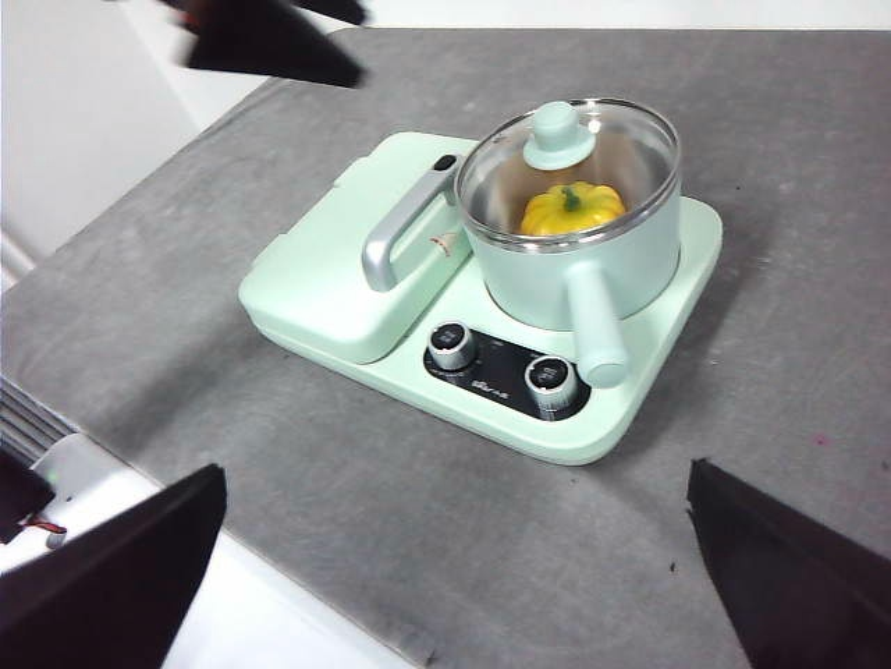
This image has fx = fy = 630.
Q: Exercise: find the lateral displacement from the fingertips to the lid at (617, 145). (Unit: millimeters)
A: It's 119 millimeters right.
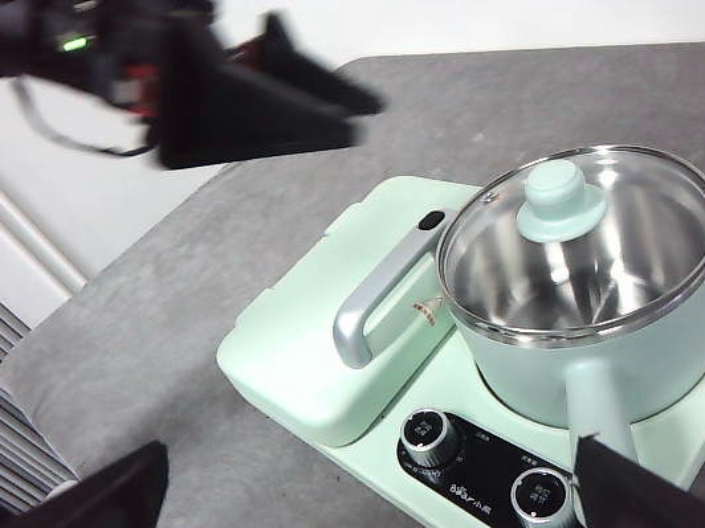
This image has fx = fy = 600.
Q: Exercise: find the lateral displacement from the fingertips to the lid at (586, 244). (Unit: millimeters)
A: It's 120 millimeters right.
